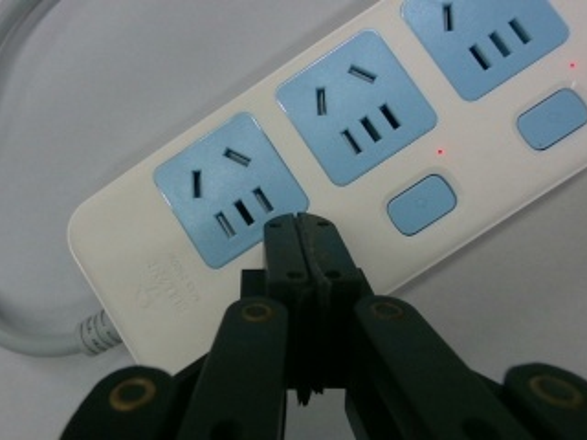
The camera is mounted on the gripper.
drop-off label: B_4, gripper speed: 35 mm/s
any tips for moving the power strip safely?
Hold it by its plastic body rather than pulling on the cord, and keep metal out of the sockets.

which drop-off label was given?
B_4

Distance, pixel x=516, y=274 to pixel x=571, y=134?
0.050m.

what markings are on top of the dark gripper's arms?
There are copper-colored rings on them.

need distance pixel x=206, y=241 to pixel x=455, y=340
0.091m.

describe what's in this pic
A dark gripper is over a white power strip with blue socket panels and blue buttons, lying on a pale grey surface with its grey cord at the left.

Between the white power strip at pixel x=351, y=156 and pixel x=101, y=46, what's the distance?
0.107m.

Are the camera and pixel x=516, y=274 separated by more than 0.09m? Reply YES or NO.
YES.

